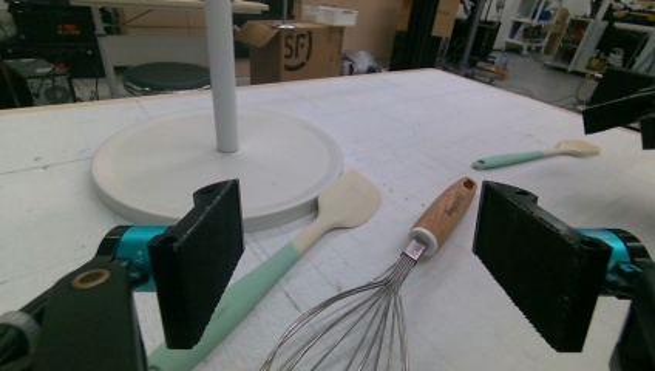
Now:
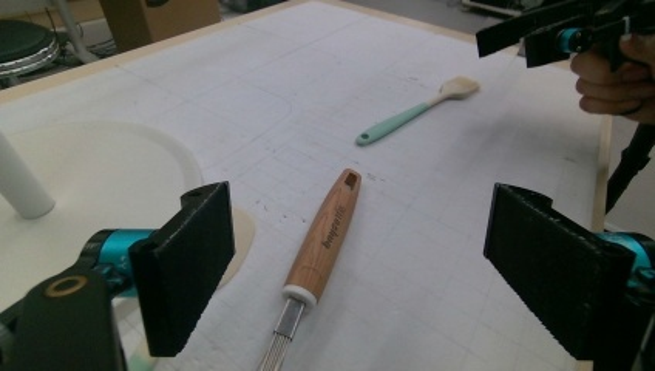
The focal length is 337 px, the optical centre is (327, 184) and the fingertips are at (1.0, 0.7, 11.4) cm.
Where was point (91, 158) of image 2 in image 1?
[265, 129]
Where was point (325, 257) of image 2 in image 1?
[446, 220]
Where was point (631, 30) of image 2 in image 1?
out of view
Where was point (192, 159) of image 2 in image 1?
[338, 147]
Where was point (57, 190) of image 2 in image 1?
[242, 140]
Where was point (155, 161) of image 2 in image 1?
[309, 142]
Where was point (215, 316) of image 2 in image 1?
[346, 244]
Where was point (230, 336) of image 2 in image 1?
[358, 259]
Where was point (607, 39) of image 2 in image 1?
out of view
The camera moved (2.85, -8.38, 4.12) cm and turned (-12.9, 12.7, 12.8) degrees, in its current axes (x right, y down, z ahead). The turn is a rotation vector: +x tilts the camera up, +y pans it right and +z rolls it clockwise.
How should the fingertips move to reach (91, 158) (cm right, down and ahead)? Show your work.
Match in image 1: (265, 129)
Lens distortion: small
Corrected for the turn = (265, 129) rotated by (12.9, -12.7, -12.8) degrees = (155, 66)
Disparity in y = 66 − 158 = -92 px
Pixels from centre = 66 − 184 = -118 px
Depth = (focal length × move down − pixels from centre × move ahead) ÷ disparity = (337 × (-8.38) − (-118) × 4.12) ÷ (-92) = (-2824.06 − (-486.16)) ÷ (-92) = -2337.9 ÷ (-92) = 25.4 cm
Right of the camera ≈ -18.0 cm
Down from the camera ≈ -2.0 cm
From the fingertips = (right, down, depth) − fingertips = (-18.0, -2.0, 25.4) − (1.0, 0.7, 11.4) = (-19.0, -2.7, 14.0) cm
Between the fingers? no
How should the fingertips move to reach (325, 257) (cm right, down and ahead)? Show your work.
Match in image 1: (446, 220)
Lens distortion: small
Corrected for the turn = (446, 220) rotated by (12.9, -12.7, -12.8) degrees = (364, 126)
Disparity in y = 126 − 257 = -131 px
Pixels from centre = 126 − 184 = -58 px
Depth = (focal length × move down − pixels from centre × move ahead) ÷ disparity = (337 × (-8.38) − (-58) × 4.12) ÷ (-131) = (-2824.06 − (-238.96)) ÷ (-131) = -2585.1 ÷ (-131) = 19.7 cm
Right of the camera = (x − centre x) × depth ÷ focal length = (325 − 327) × 19.7 ÷ 337 = -0.1 cm
Down from the camera = (y − centre y) × depth ÷ focal length = (257 − 184) × 19.7 ÷ 337 = 4.3 cm
From the fingertips = (right, down, depth) − fingertips = (-0.1, 4.3, 19.7) − (1.0, 0.7, 11.4) = (-1.1, 3.6, 8.3) cm
Between the fingers? no
